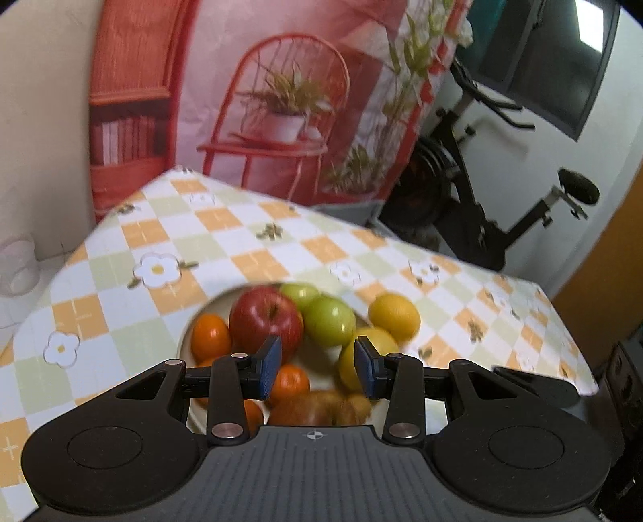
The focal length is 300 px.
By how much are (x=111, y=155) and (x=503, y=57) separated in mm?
1936

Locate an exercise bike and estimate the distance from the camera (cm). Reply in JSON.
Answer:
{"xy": [470, 225], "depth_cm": 119.6}

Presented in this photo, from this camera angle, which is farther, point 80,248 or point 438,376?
point 80,248

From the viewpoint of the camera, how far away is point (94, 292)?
0.822 ft

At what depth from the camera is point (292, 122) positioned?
2.647 feet

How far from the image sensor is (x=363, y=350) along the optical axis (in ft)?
0.41

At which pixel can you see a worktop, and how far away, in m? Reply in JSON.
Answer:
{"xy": [225, 240], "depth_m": 0.380}

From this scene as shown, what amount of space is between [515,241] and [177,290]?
4.209 ft

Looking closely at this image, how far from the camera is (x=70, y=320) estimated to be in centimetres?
21.6

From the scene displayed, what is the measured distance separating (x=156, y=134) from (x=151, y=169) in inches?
3.54

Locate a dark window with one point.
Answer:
(563, 60)

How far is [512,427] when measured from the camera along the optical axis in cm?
5.3

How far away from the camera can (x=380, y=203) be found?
1.41m

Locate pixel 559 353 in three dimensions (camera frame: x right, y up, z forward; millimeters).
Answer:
(472, -159, 422)

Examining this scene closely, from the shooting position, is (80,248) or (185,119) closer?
(80,248)

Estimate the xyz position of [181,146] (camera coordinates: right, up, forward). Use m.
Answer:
(-0.329, 0.306, 0.642)

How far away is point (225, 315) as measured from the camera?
0.893 ft

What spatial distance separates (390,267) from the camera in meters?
0.46

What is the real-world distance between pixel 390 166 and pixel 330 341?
1.17 m

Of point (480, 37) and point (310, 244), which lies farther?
point (480, 37)
